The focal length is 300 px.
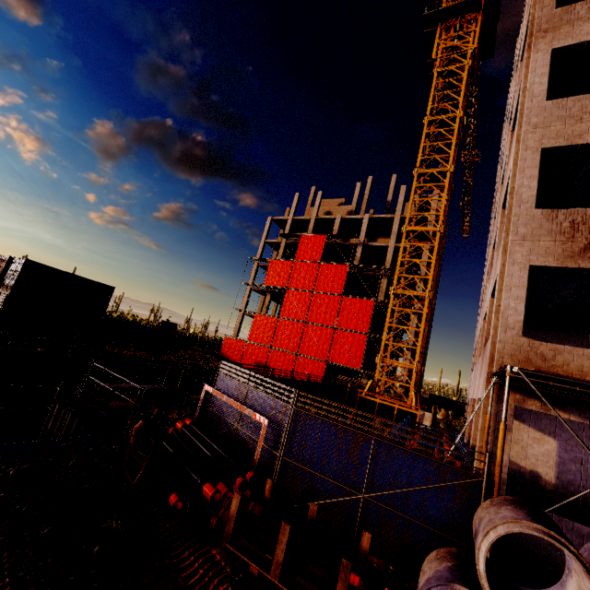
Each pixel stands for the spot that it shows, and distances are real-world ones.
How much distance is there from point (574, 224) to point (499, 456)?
7.24 metres

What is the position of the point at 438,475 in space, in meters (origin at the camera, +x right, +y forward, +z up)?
(2.67, 5.49, -3.35)

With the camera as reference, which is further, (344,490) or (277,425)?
(277,425)

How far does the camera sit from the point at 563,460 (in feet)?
41.7

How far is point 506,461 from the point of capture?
755cm

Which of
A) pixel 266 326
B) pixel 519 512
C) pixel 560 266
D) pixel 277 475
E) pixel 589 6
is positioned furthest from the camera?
pixel 266 326

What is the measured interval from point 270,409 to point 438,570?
179 inches

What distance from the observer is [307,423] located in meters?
6.92

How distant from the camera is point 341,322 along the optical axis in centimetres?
3431

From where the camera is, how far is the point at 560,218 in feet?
28.1

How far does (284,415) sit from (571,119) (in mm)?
12426

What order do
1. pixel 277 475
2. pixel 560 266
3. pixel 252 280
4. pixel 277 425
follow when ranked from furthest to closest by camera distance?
pixel 252 280 > pixel 560 266 > pixel 277 425 > pixel 277 475

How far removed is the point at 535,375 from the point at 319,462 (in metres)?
4.74

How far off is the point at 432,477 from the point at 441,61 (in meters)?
36.8

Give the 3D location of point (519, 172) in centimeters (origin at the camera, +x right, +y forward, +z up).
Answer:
(719, 945, 391)

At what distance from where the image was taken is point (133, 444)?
6.29 metres

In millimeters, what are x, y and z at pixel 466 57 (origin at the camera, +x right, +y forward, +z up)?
(16394, 28281, 22758)

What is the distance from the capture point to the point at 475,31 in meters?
26.1

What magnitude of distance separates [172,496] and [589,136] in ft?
48.0

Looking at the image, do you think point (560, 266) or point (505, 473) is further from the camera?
point (560, 266)

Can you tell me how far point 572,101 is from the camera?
934 centimetres

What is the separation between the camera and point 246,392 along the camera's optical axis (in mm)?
8609

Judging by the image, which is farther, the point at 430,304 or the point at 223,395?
the point at 430,304
